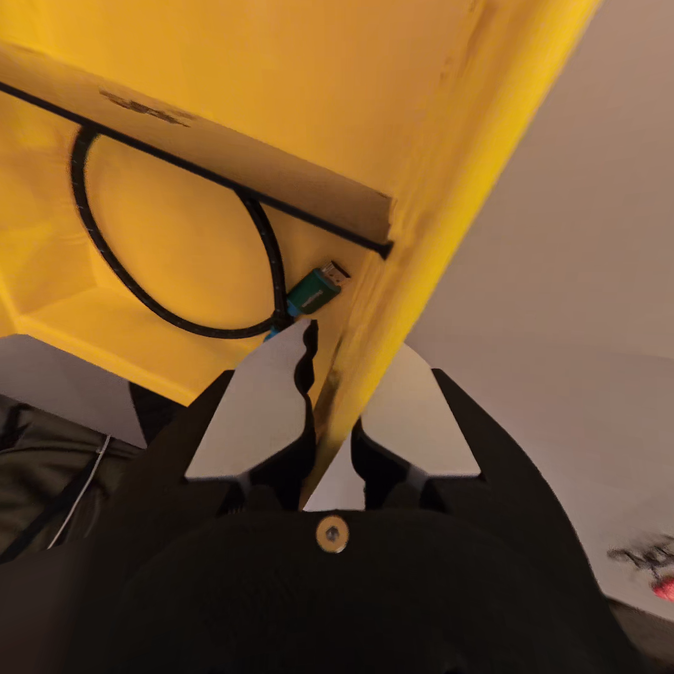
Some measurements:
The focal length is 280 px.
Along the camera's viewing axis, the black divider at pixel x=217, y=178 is eight centimetres out.
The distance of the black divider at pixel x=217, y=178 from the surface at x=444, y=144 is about six centimetres.
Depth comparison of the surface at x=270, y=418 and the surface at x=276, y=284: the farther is the surface at x=276, y=284.
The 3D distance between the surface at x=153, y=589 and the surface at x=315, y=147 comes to fourteen centimetres.
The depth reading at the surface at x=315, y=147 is twelve centimetres.
